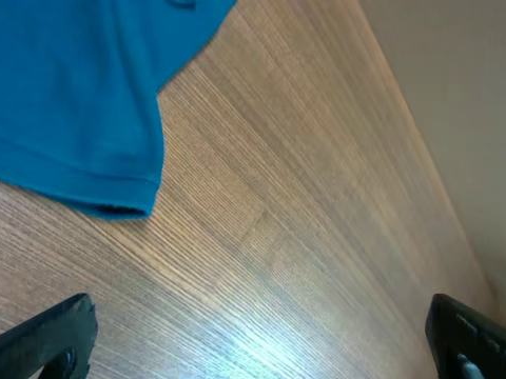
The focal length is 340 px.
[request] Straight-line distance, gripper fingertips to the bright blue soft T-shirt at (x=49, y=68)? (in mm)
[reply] Approximately 173 mm.
